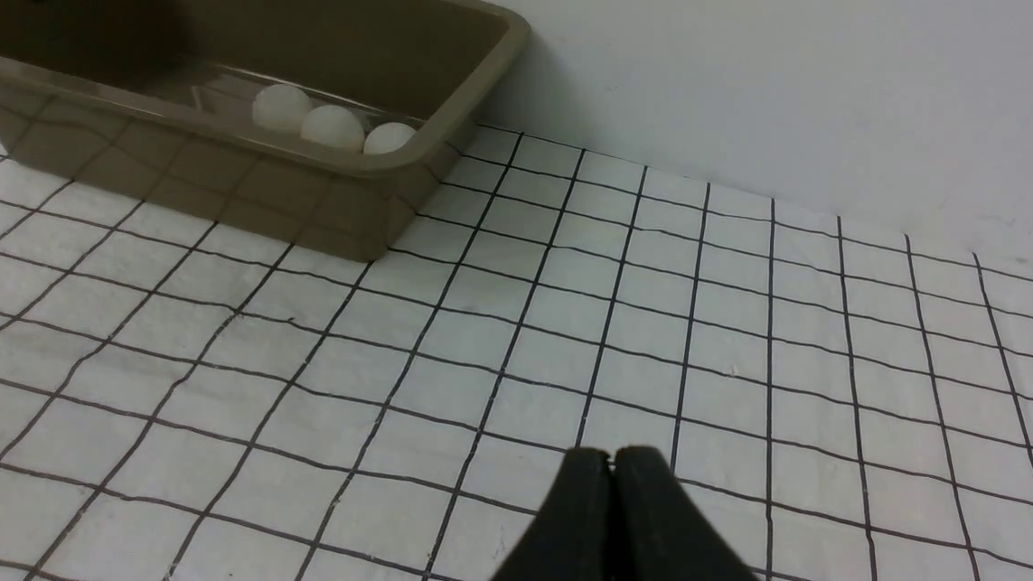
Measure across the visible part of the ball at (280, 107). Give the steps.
True size ≈ 3.3 cm
Opposite edges: (254, 101), (307, 114)
Apparent size = √((307 − 254)² + (114 − 101)²) = 55 px
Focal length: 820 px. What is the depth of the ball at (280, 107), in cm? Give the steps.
Depth = focal length × true size / apparent size = 820 × 3.3 / 55 = 49.2 cm
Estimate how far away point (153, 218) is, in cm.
48.1
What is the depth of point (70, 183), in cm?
49.0
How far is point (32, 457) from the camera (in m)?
0.35
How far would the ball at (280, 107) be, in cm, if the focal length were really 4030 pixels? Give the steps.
Depth = focal length × true size / apparent size = 4030 × 3.3 / 55 = 241.8 cm
